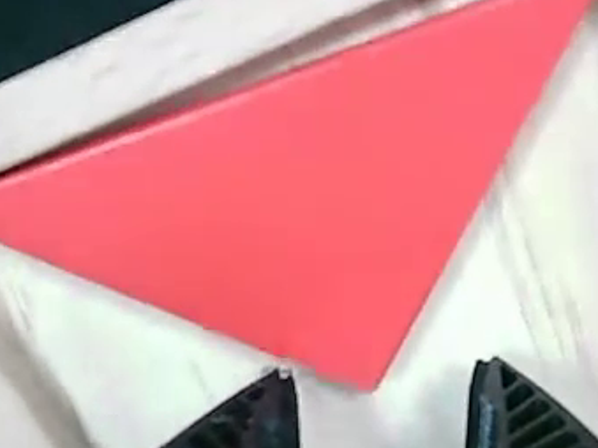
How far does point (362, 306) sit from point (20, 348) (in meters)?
0.06

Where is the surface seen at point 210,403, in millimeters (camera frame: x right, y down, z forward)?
(-15, 30, 133)

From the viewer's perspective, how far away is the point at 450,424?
0.444ft

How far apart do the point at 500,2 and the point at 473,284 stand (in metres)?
0.04

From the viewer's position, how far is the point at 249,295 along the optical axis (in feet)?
0.41

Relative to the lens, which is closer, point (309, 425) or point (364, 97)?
point (364, 97)

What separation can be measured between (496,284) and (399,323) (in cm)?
1.7

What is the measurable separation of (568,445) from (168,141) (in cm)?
7.0

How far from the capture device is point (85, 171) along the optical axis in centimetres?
11.9

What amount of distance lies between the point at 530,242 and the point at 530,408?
0.093 feet

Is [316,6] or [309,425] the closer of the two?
[316,6]

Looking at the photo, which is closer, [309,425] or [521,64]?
[521,64]

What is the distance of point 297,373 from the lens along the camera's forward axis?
0.435ft

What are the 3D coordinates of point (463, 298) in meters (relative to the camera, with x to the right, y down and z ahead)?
(0.027, 0.012, 0.129)

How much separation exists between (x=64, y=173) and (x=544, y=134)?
7.1 centimetres

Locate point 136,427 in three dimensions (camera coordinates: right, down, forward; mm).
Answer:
(-27, 34, 134)

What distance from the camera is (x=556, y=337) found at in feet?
0.43

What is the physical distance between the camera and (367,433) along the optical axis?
0.14m

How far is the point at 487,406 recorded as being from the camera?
110mm

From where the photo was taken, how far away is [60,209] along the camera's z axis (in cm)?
12.0

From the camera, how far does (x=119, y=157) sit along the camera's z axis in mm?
118
